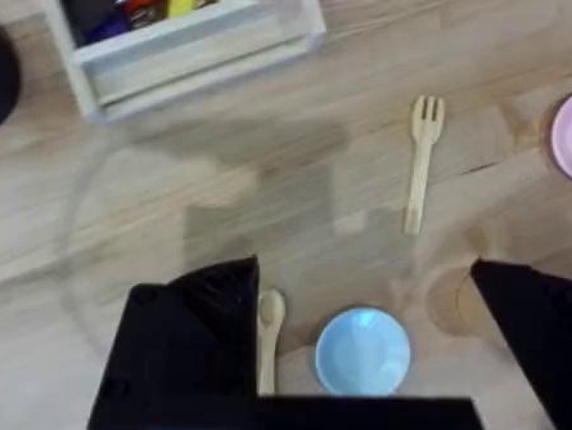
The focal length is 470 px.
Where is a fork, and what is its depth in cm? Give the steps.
Pixel: (428, 108)
Endpoints: (415, 235), (430, 97)
Size in pixels = √((430 - 415)² + (235 - 97)²) = 139 px
True size ≈ 11.4 cm
Distance from the camera = focal length × true size / size in pixels = 470 × 11.4 / 139 = 38.5 cm
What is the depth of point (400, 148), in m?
0.388
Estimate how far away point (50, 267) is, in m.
0.375
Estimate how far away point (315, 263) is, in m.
0.389
